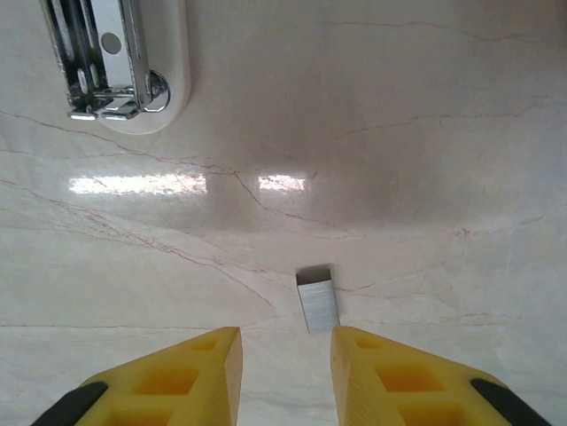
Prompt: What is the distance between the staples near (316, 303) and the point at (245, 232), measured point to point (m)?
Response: Roughly 0.040 meters in a straight line.

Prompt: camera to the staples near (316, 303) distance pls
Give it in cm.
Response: Estimated at 13.0 centimeters.

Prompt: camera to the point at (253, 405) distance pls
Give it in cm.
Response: It's about 17.2 centimeters away.

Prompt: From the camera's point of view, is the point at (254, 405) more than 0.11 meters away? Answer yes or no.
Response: yes

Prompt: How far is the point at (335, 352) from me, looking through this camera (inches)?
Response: The point at (335, 352) sits about 3.3 inches away.

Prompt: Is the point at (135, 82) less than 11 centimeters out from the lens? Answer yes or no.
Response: yes

